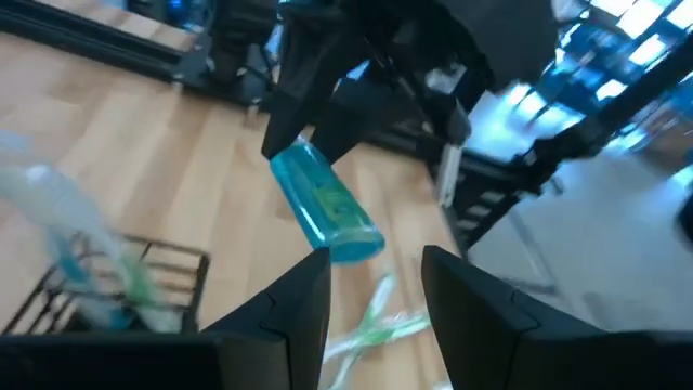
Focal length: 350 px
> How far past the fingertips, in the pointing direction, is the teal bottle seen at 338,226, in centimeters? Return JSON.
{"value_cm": 3.5}
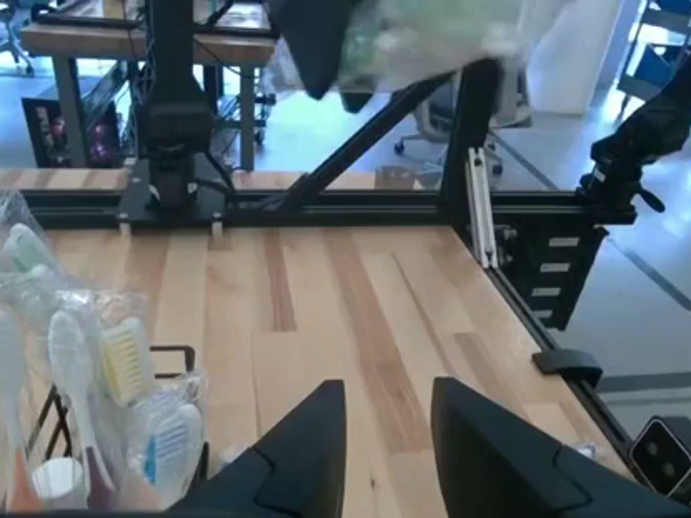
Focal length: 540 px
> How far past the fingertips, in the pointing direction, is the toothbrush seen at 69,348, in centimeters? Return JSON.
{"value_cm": 8.1}
